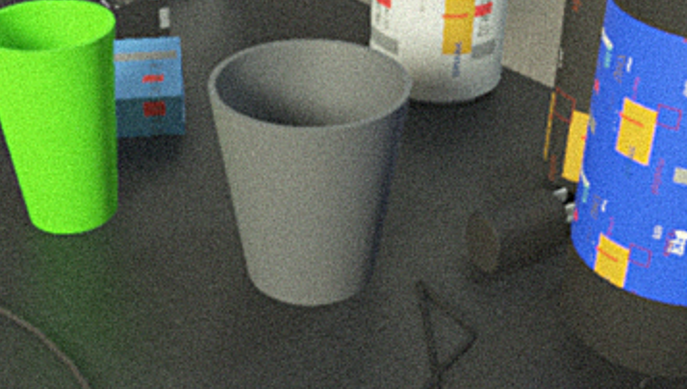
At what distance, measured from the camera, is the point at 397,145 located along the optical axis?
43.7cm

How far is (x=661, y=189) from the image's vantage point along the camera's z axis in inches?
15.07

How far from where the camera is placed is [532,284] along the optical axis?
0.48m

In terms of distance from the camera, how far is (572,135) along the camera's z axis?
1.723 feet

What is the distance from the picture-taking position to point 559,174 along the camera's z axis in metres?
0.54

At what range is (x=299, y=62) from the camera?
475mm

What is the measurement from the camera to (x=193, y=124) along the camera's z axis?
24.05 inches

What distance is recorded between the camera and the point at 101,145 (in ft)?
1.62
